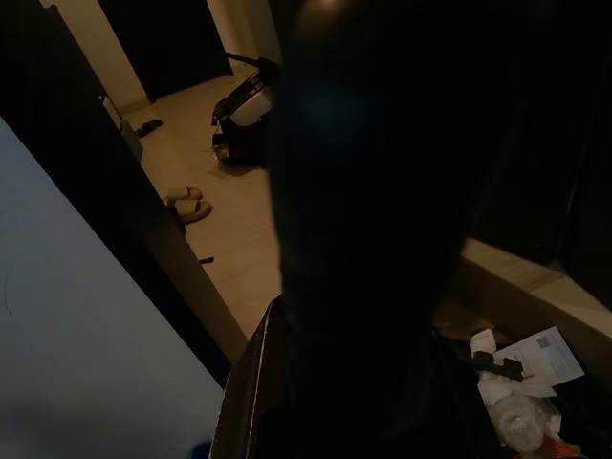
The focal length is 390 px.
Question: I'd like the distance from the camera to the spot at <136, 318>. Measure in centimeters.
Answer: 42.4 centimeters

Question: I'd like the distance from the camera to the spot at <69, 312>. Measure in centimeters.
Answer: 39.0 centimeters

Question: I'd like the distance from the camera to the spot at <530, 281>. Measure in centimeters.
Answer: 87.8 centimeters

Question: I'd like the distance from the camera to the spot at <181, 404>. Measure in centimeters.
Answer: 52.8 centimeters

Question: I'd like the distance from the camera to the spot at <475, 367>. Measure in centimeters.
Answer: 69.2 centimeters

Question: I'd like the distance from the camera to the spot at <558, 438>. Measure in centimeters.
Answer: 58.0 centimeters

